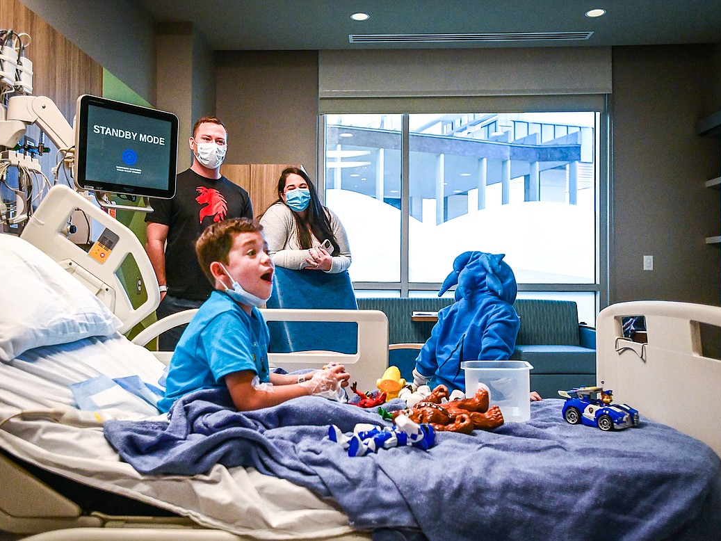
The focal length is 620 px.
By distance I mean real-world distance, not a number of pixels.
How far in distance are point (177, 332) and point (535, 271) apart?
3100mm

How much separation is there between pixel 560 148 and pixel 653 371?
3874 mm

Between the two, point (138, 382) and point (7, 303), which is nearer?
point (7, 303)

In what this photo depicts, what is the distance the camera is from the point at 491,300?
2.65 metres

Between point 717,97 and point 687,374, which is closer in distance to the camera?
point 687,374

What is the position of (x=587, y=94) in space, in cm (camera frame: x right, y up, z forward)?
(178, 138, 490)

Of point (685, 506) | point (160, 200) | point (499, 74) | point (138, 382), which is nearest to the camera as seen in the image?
point (685, 506)

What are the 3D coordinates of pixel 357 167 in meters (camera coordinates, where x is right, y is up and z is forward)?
(-0.02, 0.85, 5.10)

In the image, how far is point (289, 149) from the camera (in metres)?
4.95

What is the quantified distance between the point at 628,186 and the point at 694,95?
0.87 metres

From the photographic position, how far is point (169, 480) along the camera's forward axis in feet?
3.80

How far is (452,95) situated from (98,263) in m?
3.61

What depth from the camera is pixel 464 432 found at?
1.39 metres

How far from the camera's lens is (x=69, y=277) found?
168cm

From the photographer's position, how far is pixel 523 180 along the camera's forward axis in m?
5.09

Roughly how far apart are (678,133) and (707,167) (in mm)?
344

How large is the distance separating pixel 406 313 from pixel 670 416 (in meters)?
3.12

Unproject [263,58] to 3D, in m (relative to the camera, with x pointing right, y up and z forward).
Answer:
(-0.77, 1.70, 4.95)

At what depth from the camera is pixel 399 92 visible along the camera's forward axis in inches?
193

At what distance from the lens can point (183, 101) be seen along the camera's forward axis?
4.28 m

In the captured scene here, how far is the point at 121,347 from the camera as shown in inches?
71.1

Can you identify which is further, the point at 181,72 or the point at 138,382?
the point at 181,72

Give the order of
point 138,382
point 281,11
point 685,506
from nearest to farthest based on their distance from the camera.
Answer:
1. point 685,506
2. point 138,382
3. point 281,11
